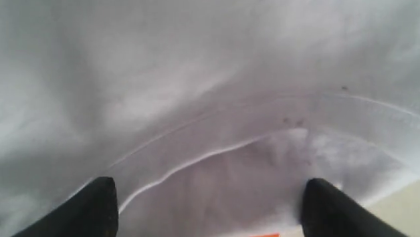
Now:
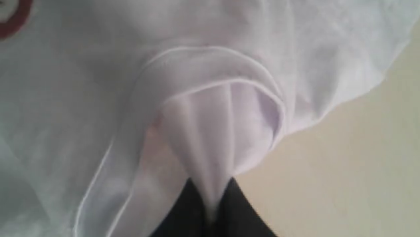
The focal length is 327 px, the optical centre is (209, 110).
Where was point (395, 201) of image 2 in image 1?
out of view
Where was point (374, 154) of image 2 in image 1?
out of view
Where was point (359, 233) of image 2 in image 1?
out of view
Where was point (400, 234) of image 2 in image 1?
out of view
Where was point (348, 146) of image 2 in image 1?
out of view
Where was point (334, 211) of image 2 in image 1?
out of view
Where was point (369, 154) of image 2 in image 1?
out of view
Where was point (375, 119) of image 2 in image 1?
out of view
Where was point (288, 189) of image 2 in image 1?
out of view
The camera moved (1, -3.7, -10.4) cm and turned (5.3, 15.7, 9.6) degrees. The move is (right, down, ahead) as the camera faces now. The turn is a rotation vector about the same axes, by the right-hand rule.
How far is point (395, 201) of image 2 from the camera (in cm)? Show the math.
Match in image 1: out of view, so can't triangulate
Depth ≈ 27.8 cm
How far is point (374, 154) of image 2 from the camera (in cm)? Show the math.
Match in image 1: out of view, so can't triangulate
Depth ≈ 27.7 cm
